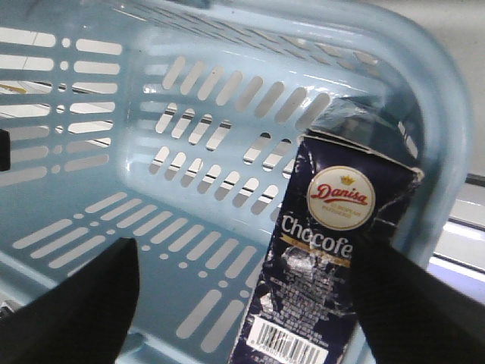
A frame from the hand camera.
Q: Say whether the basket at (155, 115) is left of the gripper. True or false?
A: true
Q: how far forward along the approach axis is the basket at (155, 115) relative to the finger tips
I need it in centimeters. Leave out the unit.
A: 24.4
